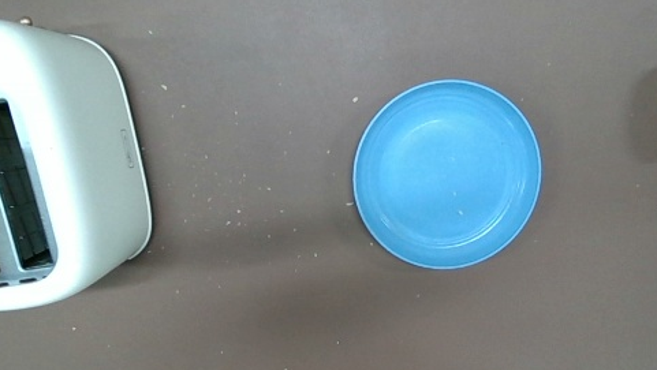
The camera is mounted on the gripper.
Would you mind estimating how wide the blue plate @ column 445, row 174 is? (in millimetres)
About 200 millimetres.
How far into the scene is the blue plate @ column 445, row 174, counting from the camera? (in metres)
About 0.570 metres.
